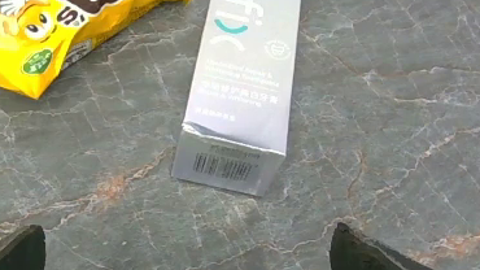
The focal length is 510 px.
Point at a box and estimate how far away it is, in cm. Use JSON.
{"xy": [235, 129], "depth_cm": 20.3}
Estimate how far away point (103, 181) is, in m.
0.23
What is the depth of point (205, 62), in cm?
21.7
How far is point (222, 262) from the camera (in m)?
0.21
